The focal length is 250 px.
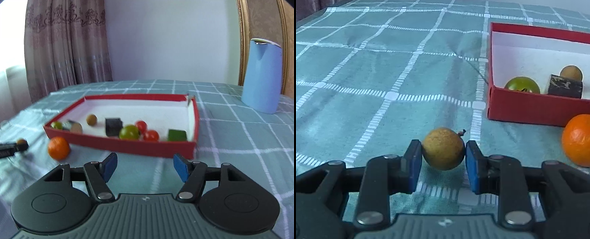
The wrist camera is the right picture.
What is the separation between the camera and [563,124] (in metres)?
0.205

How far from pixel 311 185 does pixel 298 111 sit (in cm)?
17.4

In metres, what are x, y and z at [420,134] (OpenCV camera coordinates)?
(-0.018, 0.013, 0.206)

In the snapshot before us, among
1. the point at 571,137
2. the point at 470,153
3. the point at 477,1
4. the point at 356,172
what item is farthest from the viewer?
the point at 477,1

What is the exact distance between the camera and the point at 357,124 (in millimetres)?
213

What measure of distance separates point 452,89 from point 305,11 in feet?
2.554

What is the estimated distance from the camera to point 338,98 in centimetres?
24.3

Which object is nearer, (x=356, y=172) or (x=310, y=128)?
(x=356, y=172)

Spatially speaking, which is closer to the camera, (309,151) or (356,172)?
(356,172)

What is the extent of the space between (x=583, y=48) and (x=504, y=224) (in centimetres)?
35.8

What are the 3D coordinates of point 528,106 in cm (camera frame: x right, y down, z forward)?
(7.0, -1.0, 20.0)

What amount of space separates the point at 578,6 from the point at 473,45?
2.967 ft

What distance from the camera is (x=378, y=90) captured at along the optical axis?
25.8 centimetres

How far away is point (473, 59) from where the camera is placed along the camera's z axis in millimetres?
315

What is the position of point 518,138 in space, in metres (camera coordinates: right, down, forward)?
(0.062, 0.017, 0.202)

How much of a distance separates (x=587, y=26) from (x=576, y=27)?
0.054 meters

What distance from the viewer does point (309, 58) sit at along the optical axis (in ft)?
1.040

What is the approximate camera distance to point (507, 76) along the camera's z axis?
0.282m

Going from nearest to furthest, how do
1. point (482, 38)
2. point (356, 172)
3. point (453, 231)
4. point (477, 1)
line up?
point (453, 231) < point (356, 172) < point (482, 38) < point (477, 1)

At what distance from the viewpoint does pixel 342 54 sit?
1.063 ft

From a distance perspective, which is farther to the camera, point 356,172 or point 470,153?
point 470,153

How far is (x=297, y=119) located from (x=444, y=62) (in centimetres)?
18.3

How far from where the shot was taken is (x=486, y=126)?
214 millimetres
